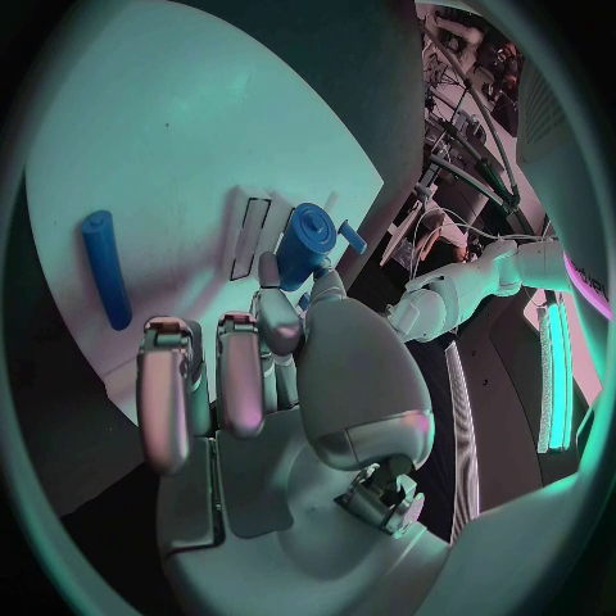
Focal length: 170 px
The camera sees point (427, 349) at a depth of 203.3 cm.
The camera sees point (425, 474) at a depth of 91.5 cm.
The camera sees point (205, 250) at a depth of 10.3 cm.
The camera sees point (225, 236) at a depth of 10.9 cm.
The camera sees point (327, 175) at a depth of 14.7 cm.
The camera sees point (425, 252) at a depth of 150.6 cm.
